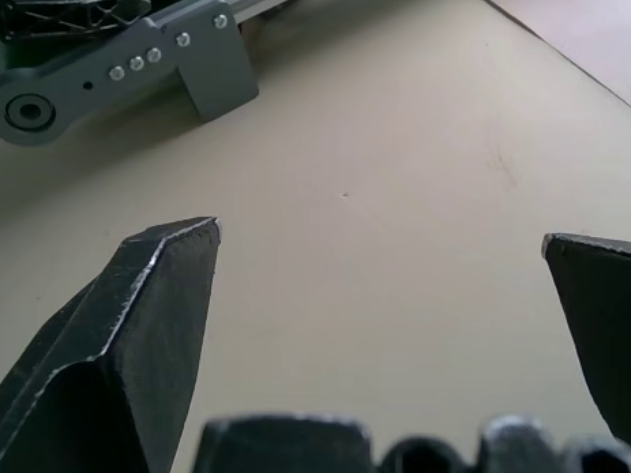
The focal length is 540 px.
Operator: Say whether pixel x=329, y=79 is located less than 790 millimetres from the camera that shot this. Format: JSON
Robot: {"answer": true}
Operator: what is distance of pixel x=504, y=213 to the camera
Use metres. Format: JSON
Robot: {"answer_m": 0.250}
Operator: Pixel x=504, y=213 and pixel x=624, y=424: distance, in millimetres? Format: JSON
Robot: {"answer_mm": 182}
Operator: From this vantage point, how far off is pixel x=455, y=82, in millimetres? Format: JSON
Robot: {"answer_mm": 314}
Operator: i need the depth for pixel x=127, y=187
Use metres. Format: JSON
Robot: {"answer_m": 0.308}
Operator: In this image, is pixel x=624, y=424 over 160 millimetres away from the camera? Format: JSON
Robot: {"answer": false}
